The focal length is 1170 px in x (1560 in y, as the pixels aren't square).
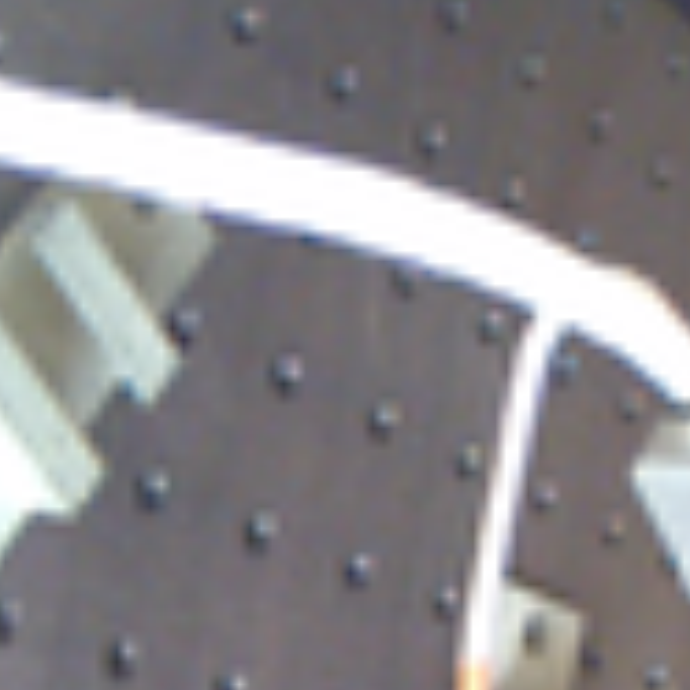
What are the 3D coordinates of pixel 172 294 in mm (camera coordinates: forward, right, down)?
(225, -33, -7)

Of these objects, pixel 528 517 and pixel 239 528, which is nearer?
pixel 239 528

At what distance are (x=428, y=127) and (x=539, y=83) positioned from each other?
0.037 metres

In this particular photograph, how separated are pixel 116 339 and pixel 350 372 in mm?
71

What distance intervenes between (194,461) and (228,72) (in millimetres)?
60

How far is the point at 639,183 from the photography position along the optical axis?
30.5 cm

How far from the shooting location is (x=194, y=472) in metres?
0.231

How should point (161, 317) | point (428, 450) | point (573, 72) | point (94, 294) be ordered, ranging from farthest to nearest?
point (573, 72), point (428, 450), point (161, 317), point (94, 294)

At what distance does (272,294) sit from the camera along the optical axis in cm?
24.2

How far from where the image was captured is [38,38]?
0.707 ft

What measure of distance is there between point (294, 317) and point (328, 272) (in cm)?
1.1

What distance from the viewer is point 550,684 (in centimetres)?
27.6

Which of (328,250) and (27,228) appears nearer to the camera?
(27,228)

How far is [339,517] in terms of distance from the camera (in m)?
0.249

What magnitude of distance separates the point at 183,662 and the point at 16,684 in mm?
35

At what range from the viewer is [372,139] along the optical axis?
0.257 m

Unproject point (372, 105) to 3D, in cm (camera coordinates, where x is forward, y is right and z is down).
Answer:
(25.7, 0.6, -4.0)

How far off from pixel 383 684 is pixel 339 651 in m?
0.014

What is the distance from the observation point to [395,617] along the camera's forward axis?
0.256m

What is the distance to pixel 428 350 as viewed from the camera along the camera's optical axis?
26.3cm

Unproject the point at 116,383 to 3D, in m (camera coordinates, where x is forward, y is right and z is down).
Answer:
(0.222, -0.044, 0.005)

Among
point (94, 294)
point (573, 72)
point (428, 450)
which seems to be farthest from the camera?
point (573, 72)

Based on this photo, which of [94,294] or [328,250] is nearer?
[94,294]
